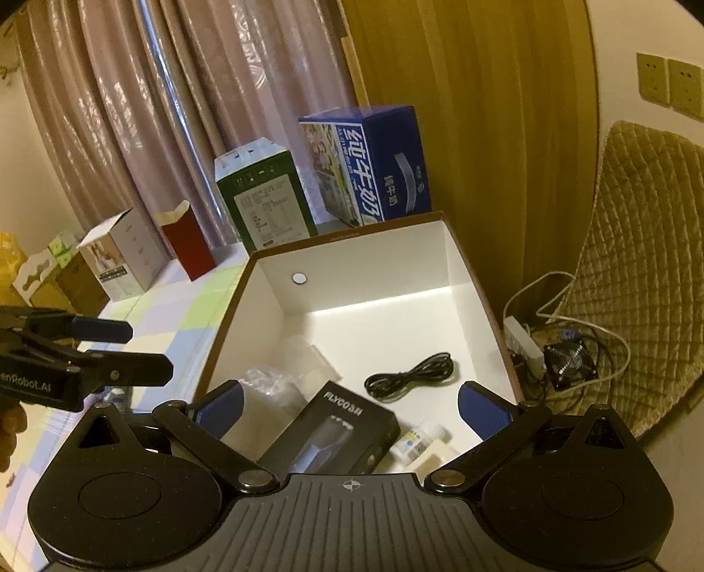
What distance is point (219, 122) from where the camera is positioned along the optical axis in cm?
122.6

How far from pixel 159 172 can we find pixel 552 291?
5.641 feet

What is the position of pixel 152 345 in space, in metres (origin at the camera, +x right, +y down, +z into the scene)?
(-0.361, 0.074, 0.521)

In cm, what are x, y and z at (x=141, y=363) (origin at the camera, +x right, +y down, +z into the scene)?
(-11.3, 3.1, 15.0)

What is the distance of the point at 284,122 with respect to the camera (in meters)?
1.21

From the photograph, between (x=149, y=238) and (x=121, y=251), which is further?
(x=149, y=238)

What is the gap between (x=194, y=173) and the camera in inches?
52.91

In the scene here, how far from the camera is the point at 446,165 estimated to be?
58.9cm

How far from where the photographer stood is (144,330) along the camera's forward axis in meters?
0.56

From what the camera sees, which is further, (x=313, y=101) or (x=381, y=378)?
(x=313, y=101)

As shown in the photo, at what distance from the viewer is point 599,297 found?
1.834 feet

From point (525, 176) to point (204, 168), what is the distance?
1.34 metres

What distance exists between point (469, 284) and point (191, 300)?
20.54 inches

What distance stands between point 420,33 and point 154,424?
645 millimetres

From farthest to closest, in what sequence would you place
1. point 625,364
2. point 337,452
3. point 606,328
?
point 606,328
point 625,364
point 337,452

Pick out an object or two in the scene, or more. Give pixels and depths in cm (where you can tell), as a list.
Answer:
- black cable (411, 375)
- small white bottle (418, 440): 26.6 cm
- black FLYCO box (335, 436): 27.1 cm

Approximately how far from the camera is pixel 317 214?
2.472 feet

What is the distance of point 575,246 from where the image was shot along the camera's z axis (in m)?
0.69
